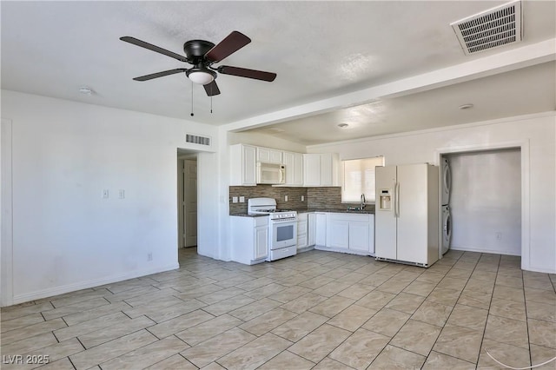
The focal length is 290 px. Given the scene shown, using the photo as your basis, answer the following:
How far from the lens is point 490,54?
101 inches

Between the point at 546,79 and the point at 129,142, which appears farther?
the point at 129,142

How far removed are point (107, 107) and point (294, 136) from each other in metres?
3.52

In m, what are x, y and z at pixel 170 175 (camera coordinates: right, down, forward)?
(-1.78, -0.15, 4.83)

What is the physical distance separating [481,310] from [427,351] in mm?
1232

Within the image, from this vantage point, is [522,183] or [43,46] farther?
[522,183]

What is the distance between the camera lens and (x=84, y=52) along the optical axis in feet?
8.27

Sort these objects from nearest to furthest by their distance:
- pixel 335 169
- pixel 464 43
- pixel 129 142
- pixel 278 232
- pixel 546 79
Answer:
1. pixel 464 43
2. pixel 546 79
3. pixel 129 142
4. pixel 278 232
5. pixel 335 169

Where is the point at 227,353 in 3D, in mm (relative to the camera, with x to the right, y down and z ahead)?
(-410, 1357, 2354)

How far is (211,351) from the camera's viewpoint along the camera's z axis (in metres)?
2.38

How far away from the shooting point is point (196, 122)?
5.14m

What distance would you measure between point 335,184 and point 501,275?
341 centimetres

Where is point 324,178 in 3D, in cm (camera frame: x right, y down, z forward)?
(107, -15, 674)

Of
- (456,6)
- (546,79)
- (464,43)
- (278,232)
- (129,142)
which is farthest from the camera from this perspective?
(278,232)

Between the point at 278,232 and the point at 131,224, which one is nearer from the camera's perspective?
the point at 131,224

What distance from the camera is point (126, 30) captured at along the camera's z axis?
218 centimetres

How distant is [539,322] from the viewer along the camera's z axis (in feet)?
9.27

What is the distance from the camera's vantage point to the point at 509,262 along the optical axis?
5098 mm

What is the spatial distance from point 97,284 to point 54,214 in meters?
1.10

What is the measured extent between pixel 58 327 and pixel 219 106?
123 inches

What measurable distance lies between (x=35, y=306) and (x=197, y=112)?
3.16 metres

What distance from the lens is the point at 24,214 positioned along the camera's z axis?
3.50 meters

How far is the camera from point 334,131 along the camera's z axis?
570 cm
